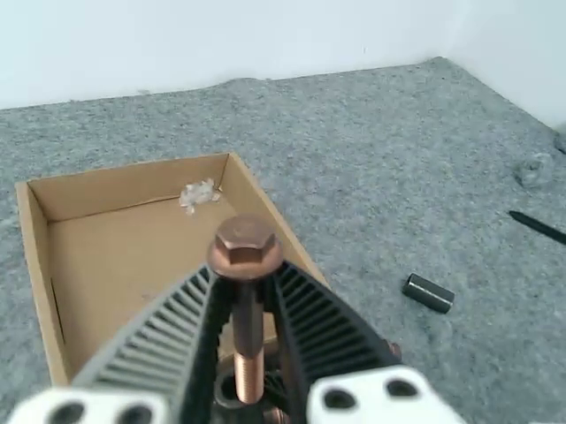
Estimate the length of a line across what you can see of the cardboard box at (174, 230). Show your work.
Actual size ≈ 15.7 cm
Edge pixels: (32, 287), (265, 194)
Apparent size = √((265 − 32)² + (287 − 194)²) = 251 px
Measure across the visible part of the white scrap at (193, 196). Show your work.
Actual size ≈ 3.1 cm
Edge pixels: (180, 204), (213, 186)
Apparent size = √((213 − 180)² + (204 − 186)²) = 38 px
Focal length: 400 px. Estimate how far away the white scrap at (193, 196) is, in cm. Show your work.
Distance = focal length × actual size / apparent size = 400 × 3.1 / 38 = 32.6 cm
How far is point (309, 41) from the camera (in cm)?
50.6
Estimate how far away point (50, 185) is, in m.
0.269
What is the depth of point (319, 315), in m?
0.098
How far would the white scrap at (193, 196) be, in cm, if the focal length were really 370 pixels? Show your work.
Distance = focal length × actual size / apparent size = 370 × 3.1 / 38 = 30.2 cm
